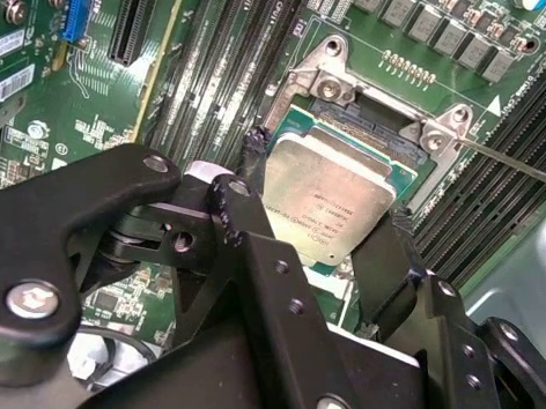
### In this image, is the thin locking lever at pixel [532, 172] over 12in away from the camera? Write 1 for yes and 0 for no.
0

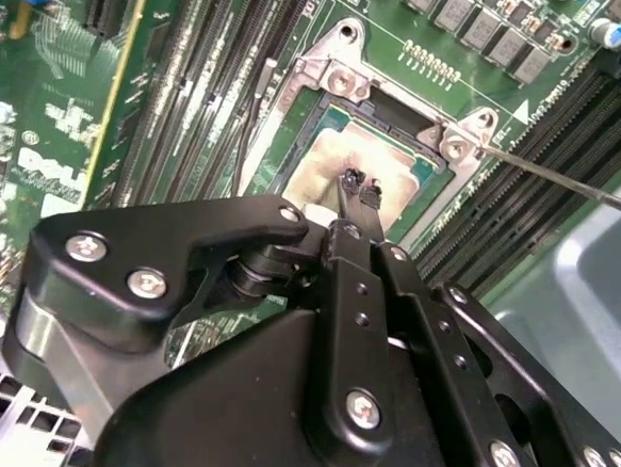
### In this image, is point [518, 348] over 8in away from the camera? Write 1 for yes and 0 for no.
0

